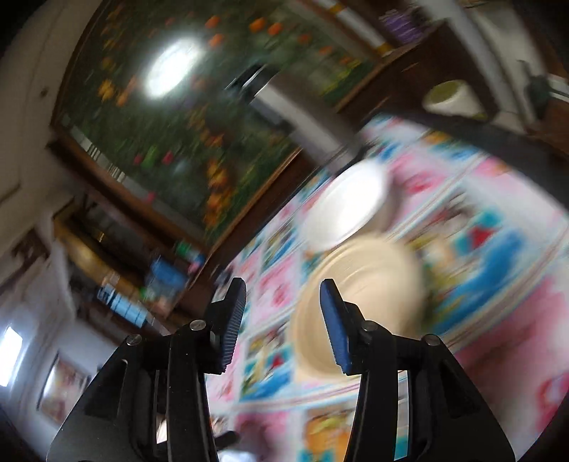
(1) Work out how far the cream bowl at column 370, row 284 is from the camera's viewpoint. Reply in plain English.
Solution: Maybe 22.4 cm.
(2) Straight-line distance, the cream bowl at column 370, row 284 to the spot at column 228, row 221? Reply in plain English.
Solution: Close to 136.5 cm.
(3) Which lies at a shorter distance from the camera: the spot at column 228, row 221 or the spot at column 179, row 322? Reply in plain English.
Solution: Pretty sure it's the spot at column 228, row 221.
(4) Find the depth of the spot at column 424, row 306. Reply in plain English.
Solution: It's about 15.4 cm away.
(5) Quick sanity check: the spot at column 355, row 386 more than 7 cm out from the camera? Answer yes or no.
Solution: Yes.
